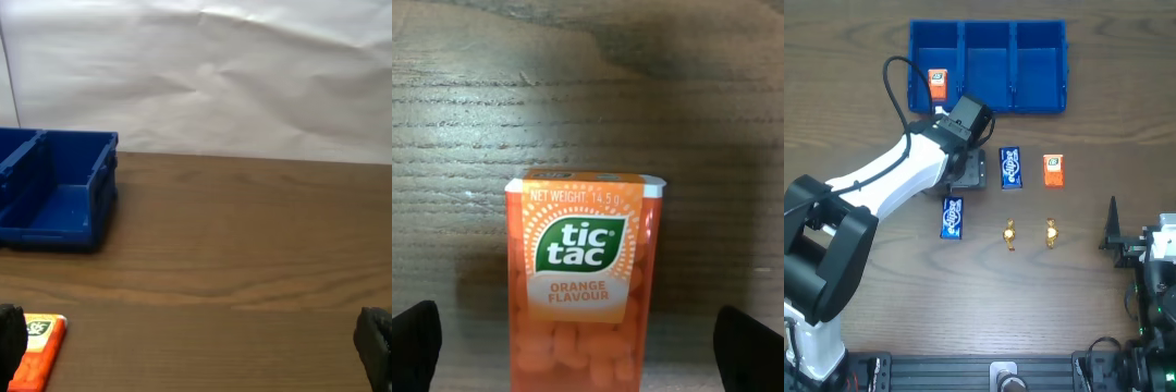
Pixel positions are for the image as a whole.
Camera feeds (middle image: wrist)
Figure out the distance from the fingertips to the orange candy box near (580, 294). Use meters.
0.016
